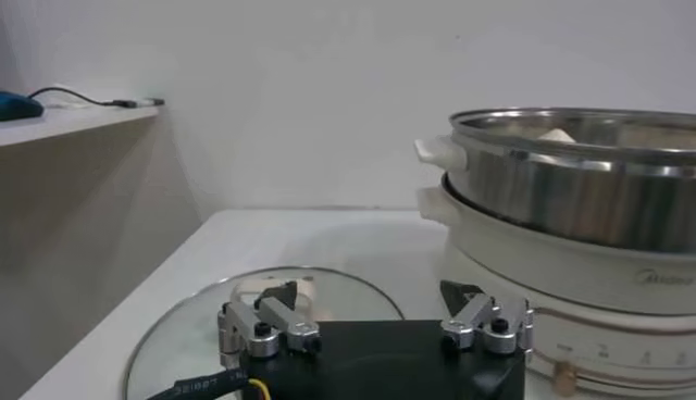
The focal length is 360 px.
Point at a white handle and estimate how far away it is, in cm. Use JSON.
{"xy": [438, 151], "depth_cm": 34.9}
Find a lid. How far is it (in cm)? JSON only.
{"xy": [175, 354], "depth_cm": 36.2}
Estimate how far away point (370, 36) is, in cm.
60.7
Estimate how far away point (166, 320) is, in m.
0.412
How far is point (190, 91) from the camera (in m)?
0.658
